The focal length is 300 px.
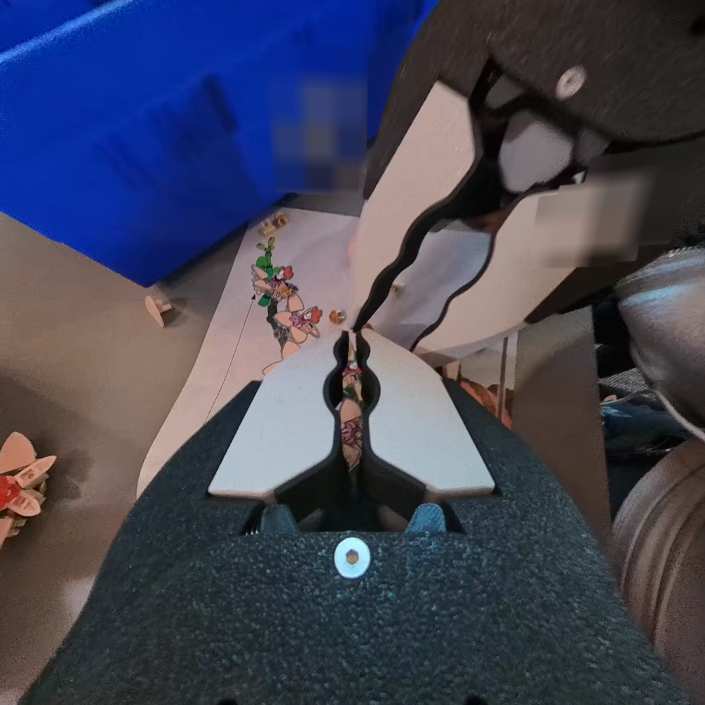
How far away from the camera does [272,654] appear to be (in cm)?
4.0

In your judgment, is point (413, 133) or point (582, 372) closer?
point (413, 133)

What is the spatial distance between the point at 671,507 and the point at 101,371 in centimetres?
32.5

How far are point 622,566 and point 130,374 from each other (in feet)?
0.952

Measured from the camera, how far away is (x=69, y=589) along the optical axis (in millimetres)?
141

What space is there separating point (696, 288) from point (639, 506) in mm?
125

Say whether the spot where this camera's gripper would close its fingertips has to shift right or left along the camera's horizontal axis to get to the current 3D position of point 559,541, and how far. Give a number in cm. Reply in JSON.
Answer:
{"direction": "right", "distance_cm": 3.8}

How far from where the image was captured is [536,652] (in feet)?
0.131

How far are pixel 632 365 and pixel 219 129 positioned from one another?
0.417m

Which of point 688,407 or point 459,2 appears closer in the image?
point 459,2

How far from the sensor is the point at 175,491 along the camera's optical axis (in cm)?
6.4

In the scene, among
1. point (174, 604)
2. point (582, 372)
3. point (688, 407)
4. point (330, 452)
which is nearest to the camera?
point (174, 604)

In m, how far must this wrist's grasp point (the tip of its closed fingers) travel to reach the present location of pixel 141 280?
0.127

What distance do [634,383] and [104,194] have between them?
620 millimetres

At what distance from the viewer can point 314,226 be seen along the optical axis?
0.638 ft

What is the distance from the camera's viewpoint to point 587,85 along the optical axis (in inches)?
2.97

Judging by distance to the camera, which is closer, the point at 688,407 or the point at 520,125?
the point at 520,125

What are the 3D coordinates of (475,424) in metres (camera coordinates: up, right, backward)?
(-0.019, 0.033, -0.079)

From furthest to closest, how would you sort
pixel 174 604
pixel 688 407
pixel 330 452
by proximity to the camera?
1. pixel 688 407
2. pixel 330 452
3. pixel 174 604

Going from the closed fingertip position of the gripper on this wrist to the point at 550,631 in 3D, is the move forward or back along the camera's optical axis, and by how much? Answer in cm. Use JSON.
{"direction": "back", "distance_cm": 10.3}

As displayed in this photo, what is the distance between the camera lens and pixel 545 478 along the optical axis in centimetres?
6.5

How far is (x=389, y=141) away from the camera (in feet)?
0.338

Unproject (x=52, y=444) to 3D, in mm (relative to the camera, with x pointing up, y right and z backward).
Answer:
(-50, -163, -161)

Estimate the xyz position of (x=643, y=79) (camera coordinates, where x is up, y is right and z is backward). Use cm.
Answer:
(6.5, 7.0, -7.1)

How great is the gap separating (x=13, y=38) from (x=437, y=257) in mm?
310

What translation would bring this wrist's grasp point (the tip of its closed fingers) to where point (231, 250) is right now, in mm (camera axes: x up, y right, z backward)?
(57, -79, -48)

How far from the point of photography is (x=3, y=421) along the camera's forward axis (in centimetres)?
16.6
